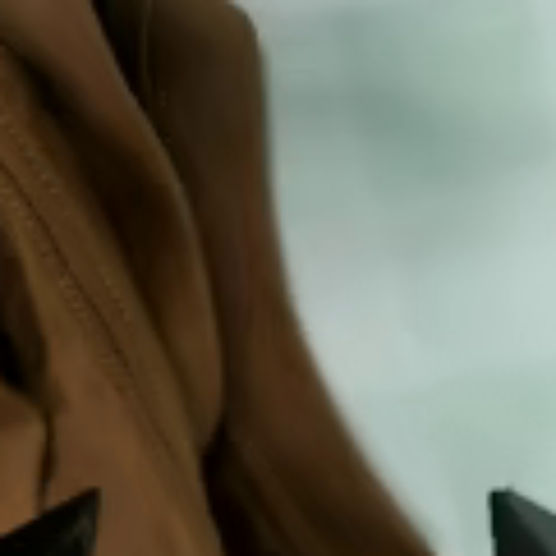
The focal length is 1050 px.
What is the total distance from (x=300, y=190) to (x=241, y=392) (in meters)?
0.05

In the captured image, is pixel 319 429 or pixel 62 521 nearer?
pixel 62 521

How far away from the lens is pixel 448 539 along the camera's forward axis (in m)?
0.24

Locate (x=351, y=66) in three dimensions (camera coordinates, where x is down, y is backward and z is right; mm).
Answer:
(-47, -234, 16)

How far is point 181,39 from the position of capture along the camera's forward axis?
23.4 cm

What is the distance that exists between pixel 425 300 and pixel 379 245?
0.053ft

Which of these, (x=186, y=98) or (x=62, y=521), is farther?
(x=186, y=98)

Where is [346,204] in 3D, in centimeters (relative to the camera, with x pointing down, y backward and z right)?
(-1.7, -23.7, 1.6)

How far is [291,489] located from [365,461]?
1.8cm

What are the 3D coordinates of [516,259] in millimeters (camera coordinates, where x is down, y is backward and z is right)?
(-4, -226, 51)

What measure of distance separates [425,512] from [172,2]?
0.419 ft

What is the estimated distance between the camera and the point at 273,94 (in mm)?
243

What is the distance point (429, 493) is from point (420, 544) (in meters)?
0.01

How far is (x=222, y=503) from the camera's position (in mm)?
244

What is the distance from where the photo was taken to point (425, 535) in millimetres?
241

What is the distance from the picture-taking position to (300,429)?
0.24m

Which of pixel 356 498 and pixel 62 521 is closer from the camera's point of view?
pixel 62 521

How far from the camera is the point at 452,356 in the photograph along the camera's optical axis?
233mm

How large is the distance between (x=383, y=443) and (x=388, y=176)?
0.06 m

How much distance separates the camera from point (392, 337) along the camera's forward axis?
0.24m

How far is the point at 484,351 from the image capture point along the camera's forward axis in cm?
23.0
